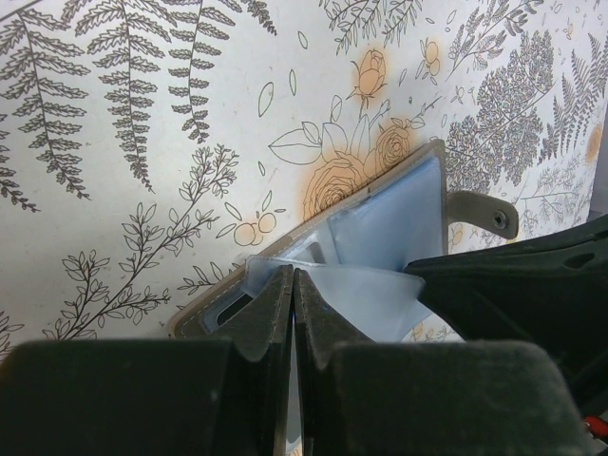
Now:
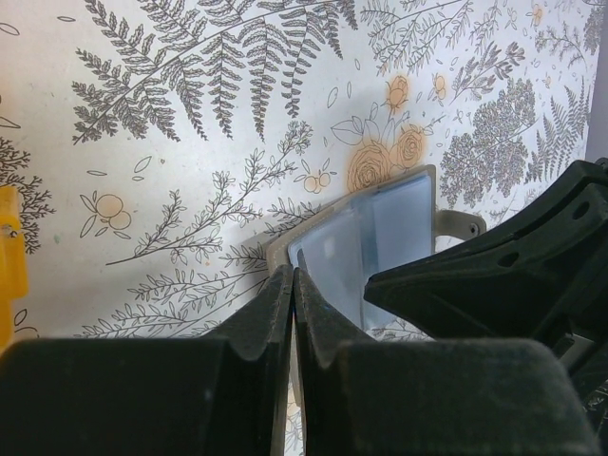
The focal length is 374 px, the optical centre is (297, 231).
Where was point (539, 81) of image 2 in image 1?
[559, 31]
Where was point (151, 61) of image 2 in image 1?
out of view
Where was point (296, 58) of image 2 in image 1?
[192, 43]
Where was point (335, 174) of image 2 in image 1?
[284, 211]
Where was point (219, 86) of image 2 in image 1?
[42, 115]
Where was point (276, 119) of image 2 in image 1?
[170, 150]
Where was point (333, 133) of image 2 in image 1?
[274, 153]
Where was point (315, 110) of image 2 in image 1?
[239, 124]
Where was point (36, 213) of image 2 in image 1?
out of view
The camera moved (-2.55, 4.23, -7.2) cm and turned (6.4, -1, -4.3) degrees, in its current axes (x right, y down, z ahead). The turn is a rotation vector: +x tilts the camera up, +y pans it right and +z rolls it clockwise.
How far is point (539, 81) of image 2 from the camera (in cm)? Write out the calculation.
In image 1: (559, 31)
Lens distortion: small
Without the rotation = (559, 31) rotated by (-6.4, 1, 4.3) degrees = (568, 99)
Parallax in x = 568 - 539 = 29 px
Pixels from centre = 568 - 297 = 271 px
Depth = (focal length · move right - pixels from centre · move ahead) / parallax = (374 · (-2.55) - 271 · (-7.2)) / 29 = (-953.7 - (-1951.2)) / 29 = 997.5 / 29 = 34.4 cm
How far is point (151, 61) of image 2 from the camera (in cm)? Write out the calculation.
In image 1: out of view, so can't triangulate
Depth by eye ≈ 15.0 cm
